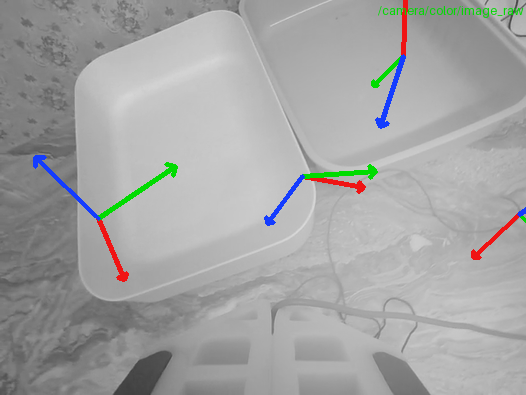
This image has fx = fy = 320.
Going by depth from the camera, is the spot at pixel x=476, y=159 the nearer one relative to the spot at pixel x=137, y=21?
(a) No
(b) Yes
b

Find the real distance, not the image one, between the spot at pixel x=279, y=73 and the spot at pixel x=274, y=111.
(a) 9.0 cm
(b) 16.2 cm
a

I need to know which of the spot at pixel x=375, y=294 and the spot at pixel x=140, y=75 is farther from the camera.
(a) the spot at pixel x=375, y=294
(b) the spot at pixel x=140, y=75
b

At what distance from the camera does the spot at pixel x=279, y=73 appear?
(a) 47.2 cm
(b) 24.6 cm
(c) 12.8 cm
a

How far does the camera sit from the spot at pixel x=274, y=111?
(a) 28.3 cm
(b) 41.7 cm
b

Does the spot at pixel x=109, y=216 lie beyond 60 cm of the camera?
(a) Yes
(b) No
b

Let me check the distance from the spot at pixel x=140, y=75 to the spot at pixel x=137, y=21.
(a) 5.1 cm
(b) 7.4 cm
b

